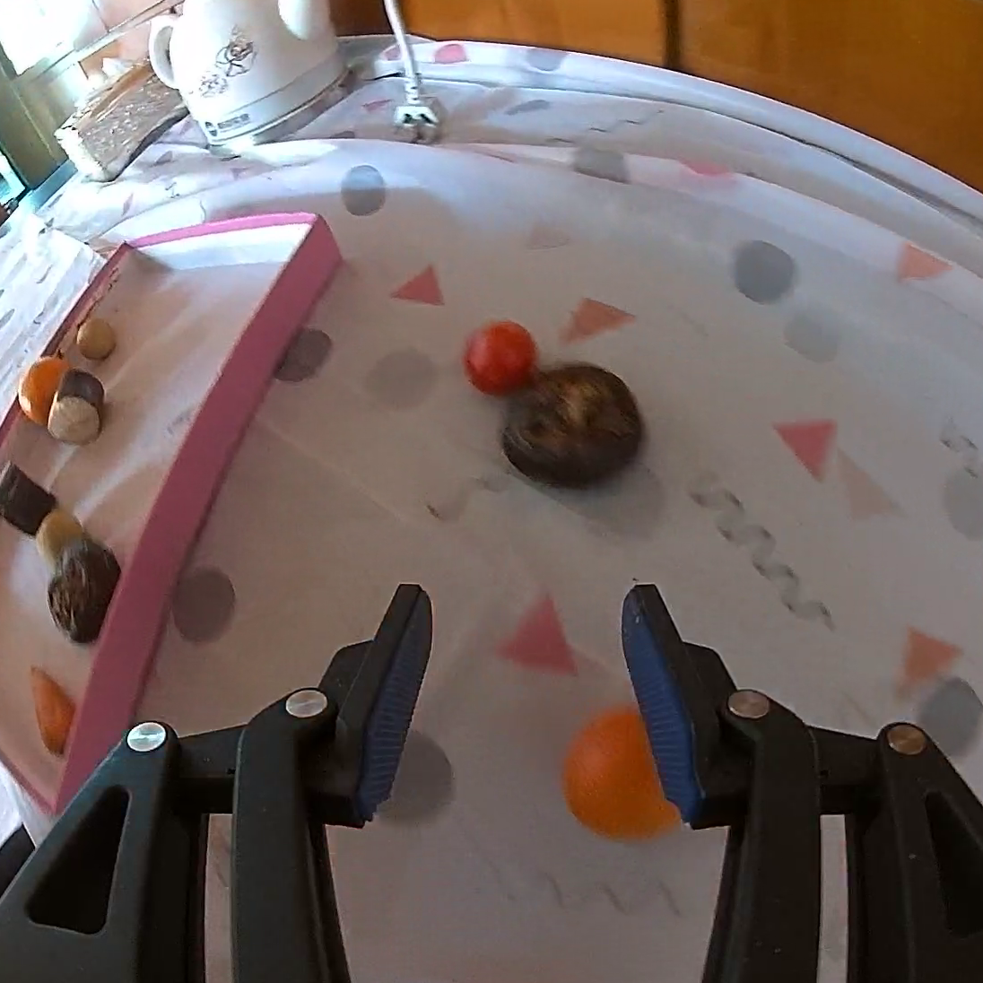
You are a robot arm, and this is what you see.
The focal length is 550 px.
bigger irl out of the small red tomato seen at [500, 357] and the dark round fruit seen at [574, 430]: the dark round fruit
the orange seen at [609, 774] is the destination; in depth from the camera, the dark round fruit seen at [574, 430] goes closer
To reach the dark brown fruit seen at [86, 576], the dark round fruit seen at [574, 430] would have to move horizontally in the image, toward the left.
